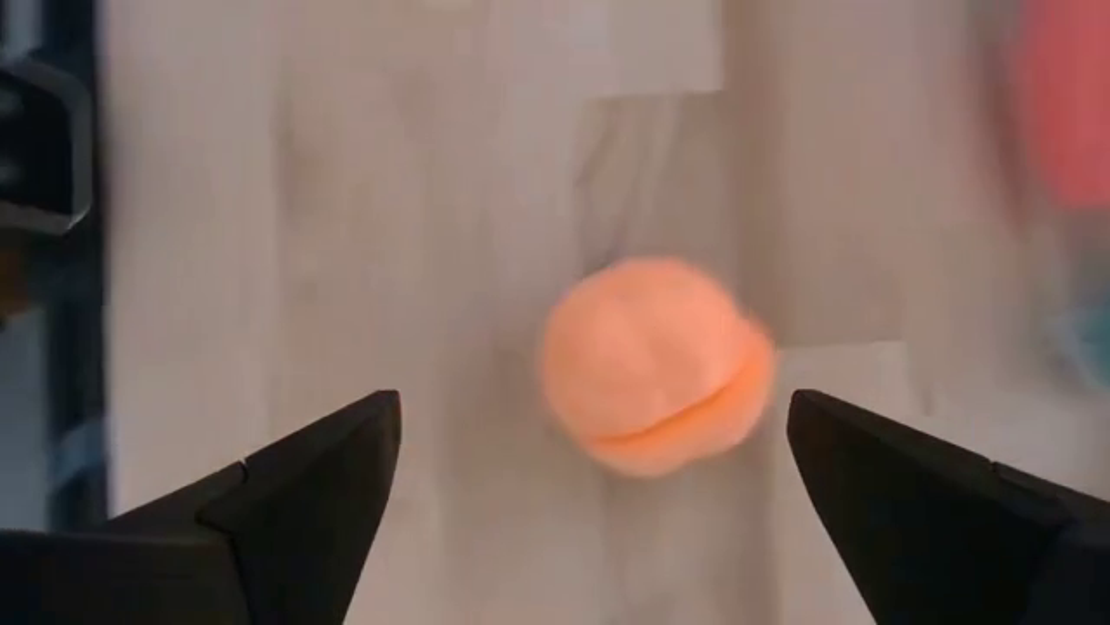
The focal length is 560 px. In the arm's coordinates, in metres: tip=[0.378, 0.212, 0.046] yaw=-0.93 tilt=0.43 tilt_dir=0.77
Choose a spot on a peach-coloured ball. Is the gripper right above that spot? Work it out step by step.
Peach-coloured ball: at (654, 367)
Going straight down, the gripper lands at: (600, 396)
Offset right in the picture: about 0.015 m
Offset up in the picture: about 0.008 m
Picture right, in the arm's axes = (cos(yaw), sin(yaw)) = (cos(-0.93), sin(-0.93)) = (0.598, -0.802)
Picture up, in the arm's axes = (-sin(yaw), cos(yaw)) = (0.802, 0.598)
Move = offset right * picture right + offset up * picture up = 0.015 * (0.598, -0.802) + 0.008 * (0.802, 0.598) = (0.015, -0.007) m
Goal = tip + move = (0.378, 0.212) + (0.015, -0.007) = (0.393, 0.205) m
Length of the move = sqrt(0.015^2 + (-0.007)^2) = 0.017 m
Lined up (within 0.02 m)? 0.017 < 0.02, so yes
